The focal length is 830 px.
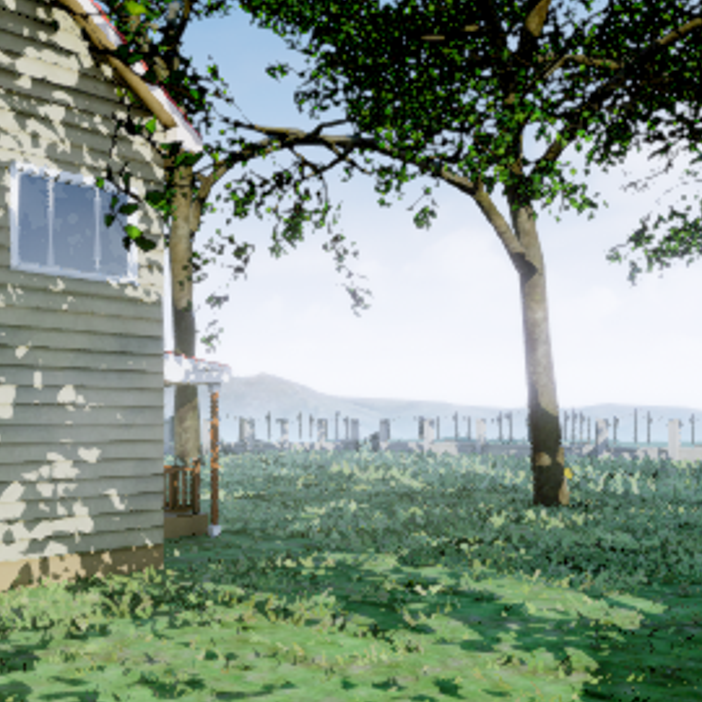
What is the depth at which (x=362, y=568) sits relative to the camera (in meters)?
12.3

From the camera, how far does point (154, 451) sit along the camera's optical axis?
11.7 meters

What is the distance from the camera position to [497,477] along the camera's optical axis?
29321mm

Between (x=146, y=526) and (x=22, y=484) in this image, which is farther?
(x=146, y=526)

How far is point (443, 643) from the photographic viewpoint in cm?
827

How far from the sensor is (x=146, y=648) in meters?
7.46

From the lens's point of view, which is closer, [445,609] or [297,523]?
[445,609]

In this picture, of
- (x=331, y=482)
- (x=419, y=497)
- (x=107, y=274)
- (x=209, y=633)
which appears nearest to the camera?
(x=209, y=633)

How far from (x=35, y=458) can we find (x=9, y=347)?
1485mm

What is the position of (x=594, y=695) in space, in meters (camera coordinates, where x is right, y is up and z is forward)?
(1.85, -2.74, 6.93)

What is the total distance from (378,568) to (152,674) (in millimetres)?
6181

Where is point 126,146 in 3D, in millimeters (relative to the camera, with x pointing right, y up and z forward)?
(-3216, 2871, 11630)

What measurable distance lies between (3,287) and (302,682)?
20.5 ft

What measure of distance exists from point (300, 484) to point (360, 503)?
518cm

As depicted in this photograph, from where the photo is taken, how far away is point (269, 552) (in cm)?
1350

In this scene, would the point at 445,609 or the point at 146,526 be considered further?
the point at 146,526

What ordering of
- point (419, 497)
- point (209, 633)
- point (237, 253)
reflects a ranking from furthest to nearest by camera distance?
point (419, 497), point (237, 253), point (209, 633)

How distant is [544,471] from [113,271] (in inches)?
537

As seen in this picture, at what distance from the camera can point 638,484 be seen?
25.9 meters

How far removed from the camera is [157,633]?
804 cm

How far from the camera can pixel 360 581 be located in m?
11.3

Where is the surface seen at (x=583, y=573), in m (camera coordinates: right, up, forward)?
(3.16, -3.20, 12.57)

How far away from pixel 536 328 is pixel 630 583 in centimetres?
1120
